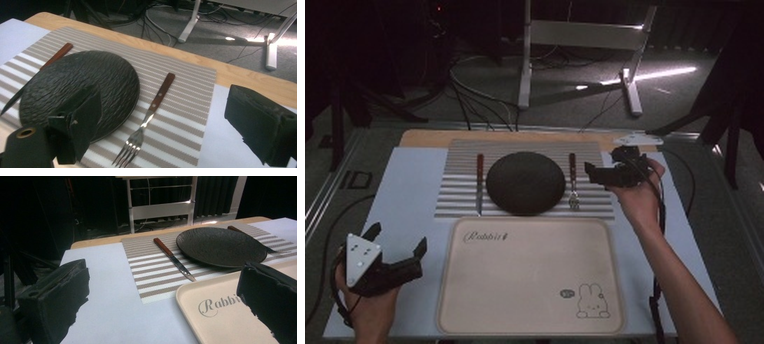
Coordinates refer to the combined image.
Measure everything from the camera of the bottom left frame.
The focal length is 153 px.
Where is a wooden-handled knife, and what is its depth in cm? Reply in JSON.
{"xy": [173, 259], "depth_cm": 35.8}
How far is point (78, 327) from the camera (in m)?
0.223
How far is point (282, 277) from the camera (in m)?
0.066
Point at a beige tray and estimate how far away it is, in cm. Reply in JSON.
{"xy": [224, 316], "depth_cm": 22.8}
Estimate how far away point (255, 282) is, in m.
0.074
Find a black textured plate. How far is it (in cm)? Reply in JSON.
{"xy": [220, 246], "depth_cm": 39.6}
